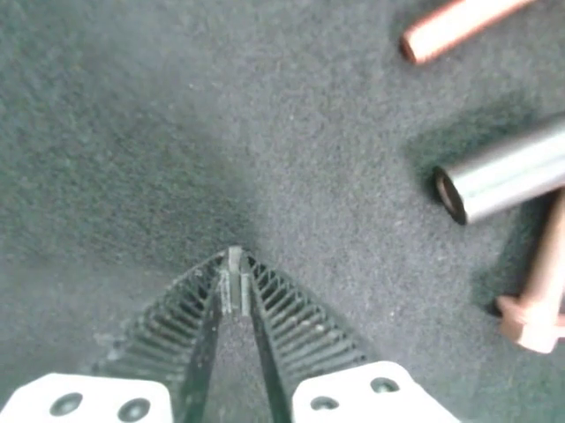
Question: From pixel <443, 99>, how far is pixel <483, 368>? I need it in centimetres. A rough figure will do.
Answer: 11

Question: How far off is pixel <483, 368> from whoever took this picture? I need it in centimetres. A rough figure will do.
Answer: 16

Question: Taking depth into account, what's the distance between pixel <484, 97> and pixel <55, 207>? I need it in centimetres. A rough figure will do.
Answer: 14

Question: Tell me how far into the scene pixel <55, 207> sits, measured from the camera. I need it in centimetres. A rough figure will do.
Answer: 13

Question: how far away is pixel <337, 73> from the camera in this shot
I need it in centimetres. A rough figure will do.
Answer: 12

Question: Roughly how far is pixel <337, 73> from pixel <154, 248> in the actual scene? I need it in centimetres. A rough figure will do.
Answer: 8

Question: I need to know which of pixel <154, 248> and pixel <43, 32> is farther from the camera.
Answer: pixel <154, 248>

